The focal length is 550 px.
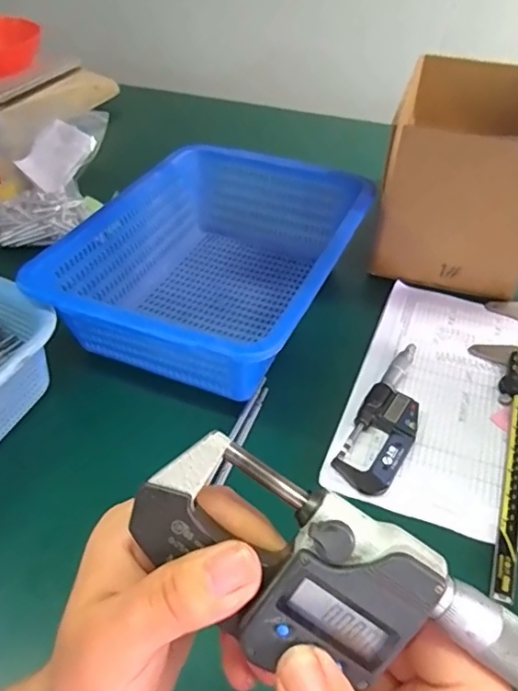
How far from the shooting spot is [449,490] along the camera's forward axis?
18.49 inches

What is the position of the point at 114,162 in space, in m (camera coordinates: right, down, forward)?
(-0.295, -0.373, 1.117)

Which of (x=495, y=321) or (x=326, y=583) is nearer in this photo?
(x=326, y=583)

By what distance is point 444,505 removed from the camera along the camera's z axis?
1.506 feet

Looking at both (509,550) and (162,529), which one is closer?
(162,529)

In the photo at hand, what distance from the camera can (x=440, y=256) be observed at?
64.7 cm

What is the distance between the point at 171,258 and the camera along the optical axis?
2.327 ft

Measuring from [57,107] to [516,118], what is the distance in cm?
71.3

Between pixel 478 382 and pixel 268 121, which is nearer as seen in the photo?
pixel 478 382

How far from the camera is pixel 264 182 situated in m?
0.711

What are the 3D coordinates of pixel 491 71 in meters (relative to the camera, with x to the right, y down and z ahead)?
(0.305, -0.360, 0.719)

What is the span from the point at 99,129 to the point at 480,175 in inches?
20.47

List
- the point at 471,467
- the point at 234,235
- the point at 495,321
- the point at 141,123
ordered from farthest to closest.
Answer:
the point at 141,123
the point at 234,235
the point at 495,321
the point at 471,467

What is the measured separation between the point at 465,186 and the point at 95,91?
72.5 centimetres

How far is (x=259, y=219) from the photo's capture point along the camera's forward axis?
0.728 m

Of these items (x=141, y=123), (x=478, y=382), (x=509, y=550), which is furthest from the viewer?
(x=141, y=123)

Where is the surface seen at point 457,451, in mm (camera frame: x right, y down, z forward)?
(182, 97, 501)

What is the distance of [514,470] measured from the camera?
0.479 metres

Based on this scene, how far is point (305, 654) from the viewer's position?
0.163 metres

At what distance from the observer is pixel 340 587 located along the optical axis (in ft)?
0.539

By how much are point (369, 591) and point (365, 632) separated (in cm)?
1.5

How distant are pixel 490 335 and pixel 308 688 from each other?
0.530 meters

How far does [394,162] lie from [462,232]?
4.48 inches
